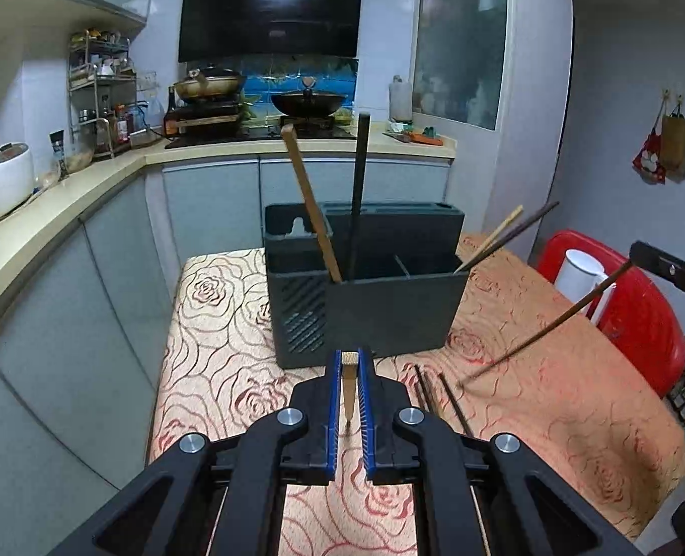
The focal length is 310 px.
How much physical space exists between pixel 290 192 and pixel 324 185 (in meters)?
0.129

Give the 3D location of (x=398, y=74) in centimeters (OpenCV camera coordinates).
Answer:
(29.8, -109.3, 139.1)

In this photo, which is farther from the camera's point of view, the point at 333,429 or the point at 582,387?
the point at 582,387

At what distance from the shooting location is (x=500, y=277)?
0.528 meters

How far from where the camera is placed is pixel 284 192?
110.1 cm

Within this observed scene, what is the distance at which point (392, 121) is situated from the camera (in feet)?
4.820

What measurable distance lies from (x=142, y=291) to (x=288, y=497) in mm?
988

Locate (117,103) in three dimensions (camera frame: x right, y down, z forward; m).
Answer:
(-1.067, -0.831, 1.003)

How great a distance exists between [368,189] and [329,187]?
151 mm

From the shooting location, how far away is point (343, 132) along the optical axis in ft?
4.041

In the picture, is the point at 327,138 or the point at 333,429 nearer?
the point at 333,429

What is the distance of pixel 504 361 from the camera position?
35.3cm

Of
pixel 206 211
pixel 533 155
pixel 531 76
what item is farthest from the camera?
pixel 206 211

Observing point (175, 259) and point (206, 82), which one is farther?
point (175, 259)

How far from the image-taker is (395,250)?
1.073 feet

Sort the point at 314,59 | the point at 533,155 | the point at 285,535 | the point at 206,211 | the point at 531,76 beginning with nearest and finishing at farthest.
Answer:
the point at 285,535, the point at 531,76, the point at 533,155, the point at 206,211, the point at 314,59

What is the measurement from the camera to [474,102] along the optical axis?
0.955 m

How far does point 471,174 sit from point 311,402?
3.770ft

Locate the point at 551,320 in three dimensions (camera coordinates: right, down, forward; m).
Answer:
(0.345, 0.070, 0.426)

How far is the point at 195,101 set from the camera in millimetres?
1005

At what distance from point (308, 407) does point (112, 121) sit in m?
1.468

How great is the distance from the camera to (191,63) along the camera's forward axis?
1.127 metres

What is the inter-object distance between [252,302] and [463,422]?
1.038 ft
